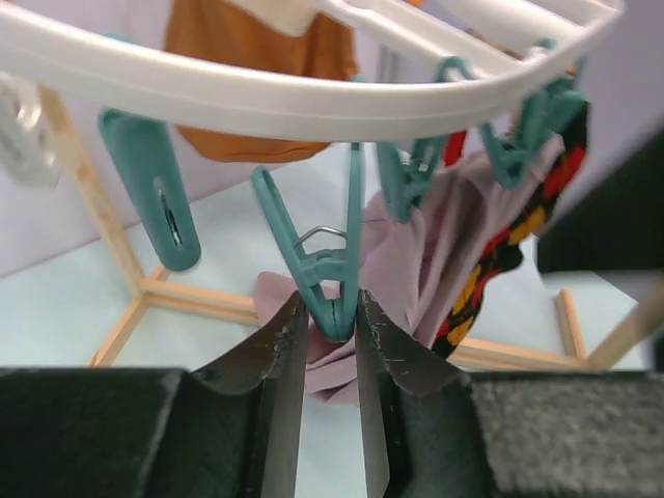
The teal clip located at (294, 244) appears at a camera distance of 12.1 centimetres.
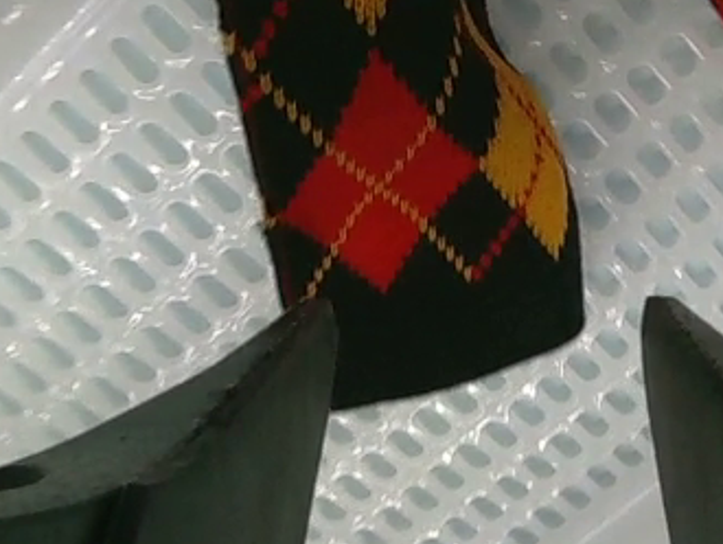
The white perforated basket located at (75, 233) appears at a camera distance of 18.5 centimetres.
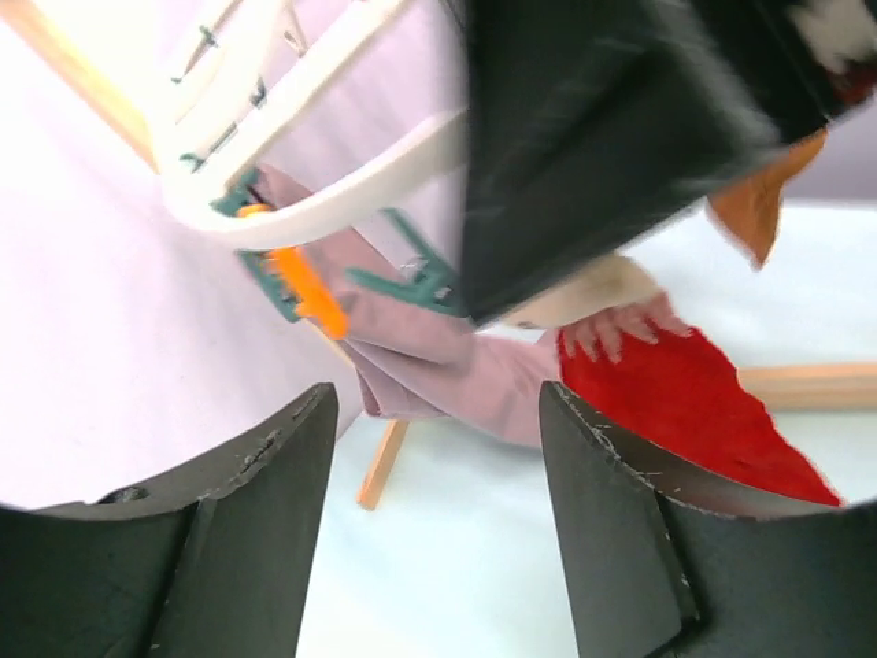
The mauve-pink cloth located at (425, 370) appears at a camera distance of 44.4 centimetres.
